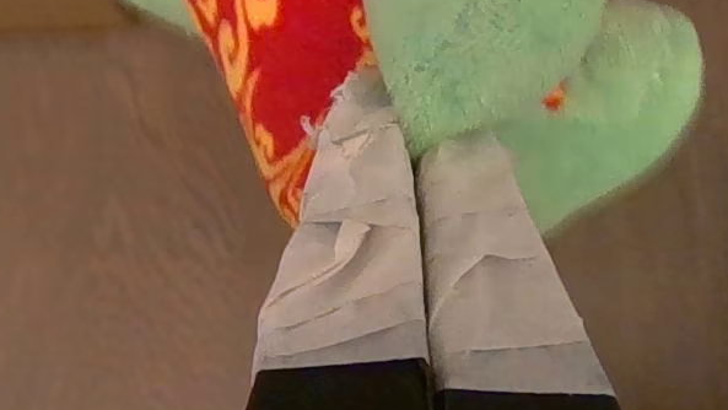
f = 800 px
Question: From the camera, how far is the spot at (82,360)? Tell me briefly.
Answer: Approximately 72.6 cm.

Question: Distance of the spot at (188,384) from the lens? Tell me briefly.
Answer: Somewhere near 72.2 cm.

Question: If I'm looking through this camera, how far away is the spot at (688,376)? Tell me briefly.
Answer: The camera is 72.2 cm from the spot at (688,376).

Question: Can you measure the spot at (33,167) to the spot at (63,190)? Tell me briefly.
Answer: approx 3.9 cm

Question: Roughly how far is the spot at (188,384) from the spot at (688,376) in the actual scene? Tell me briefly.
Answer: The distance is about 44.0 cm.

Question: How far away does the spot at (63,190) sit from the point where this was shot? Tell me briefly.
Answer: About 74.8 cm.

